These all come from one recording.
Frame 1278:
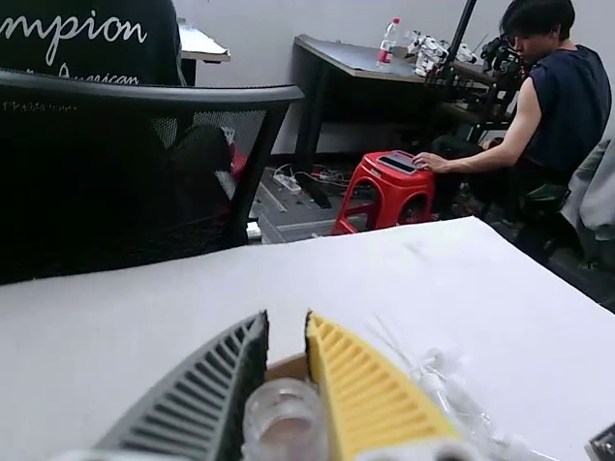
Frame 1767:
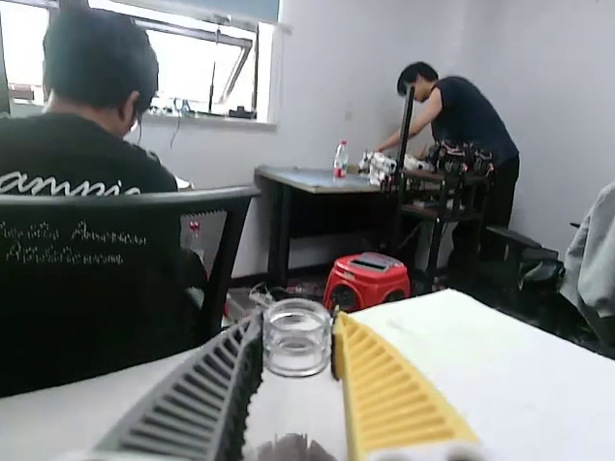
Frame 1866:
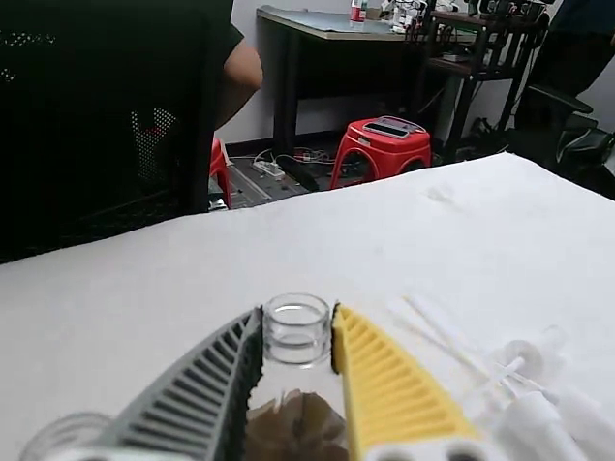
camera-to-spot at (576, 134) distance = 144.0 cm.
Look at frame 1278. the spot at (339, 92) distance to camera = 218.2 cm.
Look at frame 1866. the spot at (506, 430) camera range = 21.5 cm.
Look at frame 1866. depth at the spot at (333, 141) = 211.6 cm.
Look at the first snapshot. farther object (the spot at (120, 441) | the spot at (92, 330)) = The spot at (92, 330).
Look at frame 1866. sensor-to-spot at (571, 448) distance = 20.8 cm.
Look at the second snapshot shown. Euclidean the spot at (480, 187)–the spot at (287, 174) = 89.2 cm.
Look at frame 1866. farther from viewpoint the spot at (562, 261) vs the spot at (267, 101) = The spot at (267, 101).
